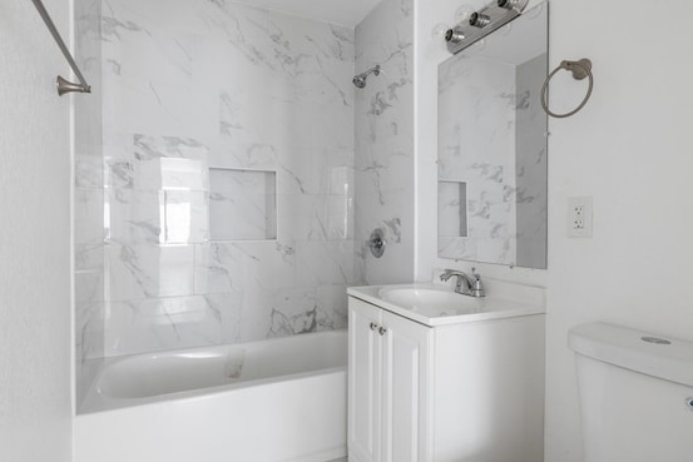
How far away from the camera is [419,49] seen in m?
2.13

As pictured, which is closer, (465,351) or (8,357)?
(8,357)

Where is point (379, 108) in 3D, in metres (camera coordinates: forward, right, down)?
(2.51, 0.21, -0.78)

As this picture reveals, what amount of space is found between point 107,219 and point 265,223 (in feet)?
2.94

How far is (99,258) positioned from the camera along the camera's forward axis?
2.12 m

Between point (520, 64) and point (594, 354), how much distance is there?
1092 millimetres

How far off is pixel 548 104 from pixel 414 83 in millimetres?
902

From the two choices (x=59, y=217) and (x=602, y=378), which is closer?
(x=602, y=378)

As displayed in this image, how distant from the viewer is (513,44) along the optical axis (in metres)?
1.55

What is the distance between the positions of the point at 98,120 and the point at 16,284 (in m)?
1.41

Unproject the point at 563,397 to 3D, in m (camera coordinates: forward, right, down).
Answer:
(1.34, 0.74, 0.57)

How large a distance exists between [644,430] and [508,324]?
49cm

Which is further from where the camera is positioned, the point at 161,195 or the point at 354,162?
the point at 354,162

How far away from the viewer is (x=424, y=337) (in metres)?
1.27

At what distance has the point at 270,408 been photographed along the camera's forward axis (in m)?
1.88

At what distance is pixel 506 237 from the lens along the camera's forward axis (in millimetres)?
1585

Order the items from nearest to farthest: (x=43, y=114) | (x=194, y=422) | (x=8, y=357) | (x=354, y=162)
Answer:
(x=8, y=357), (x=43, y=114), (x=194, y=422), (x=354, y=162)

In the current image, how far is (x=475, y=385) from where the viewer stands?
1.31 m

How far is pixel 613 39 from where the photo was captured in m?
1.18

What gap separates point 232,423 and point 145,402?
1.25 feet

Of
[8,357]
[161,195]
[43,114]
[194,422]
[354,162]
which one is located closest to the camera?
[8,357]

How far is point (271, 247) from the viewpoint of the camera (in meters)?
2.61

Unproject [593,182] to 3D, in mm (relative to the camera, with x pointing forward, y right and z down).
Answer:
(1244, 781, -155)
